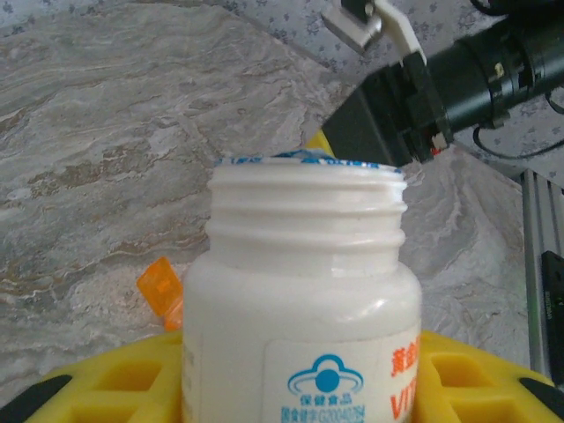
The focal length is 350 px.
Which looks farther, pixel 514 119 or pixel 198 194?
pixel 514 119

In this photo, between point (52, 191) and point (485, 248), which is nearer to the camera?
point (52, 191)

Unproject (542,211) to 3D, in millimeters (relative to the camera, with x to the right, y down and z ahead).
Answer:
(424, 0, 566)

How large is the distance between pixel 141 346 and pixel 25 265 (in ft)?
0.843

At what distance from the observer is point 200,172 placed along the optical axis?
0.379 m

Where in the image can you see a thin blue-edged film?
[304,159]

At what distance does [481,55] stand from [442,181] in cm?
33.6

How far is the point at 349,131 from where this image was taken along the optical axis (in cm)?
22.1

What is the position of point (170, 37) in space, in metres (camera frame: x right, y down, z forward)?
(-0.175, -0.263, 0.517)

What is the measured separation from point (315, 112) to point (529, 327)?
0.393 metres

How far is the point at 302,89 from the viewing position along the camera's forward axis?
54.8 cm

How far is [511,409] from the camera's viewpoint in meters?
0.054

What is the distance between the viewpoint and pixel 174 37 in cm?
52.0

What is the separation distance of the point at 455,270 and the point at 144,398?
0.427 m

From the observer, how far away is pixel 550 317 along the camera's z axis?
0.414m

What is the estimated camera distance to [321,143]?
0.746ft

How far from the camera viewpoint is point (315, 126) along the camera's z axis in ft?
1.637

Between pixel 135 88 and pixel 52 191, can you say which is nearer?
pixel 52 191
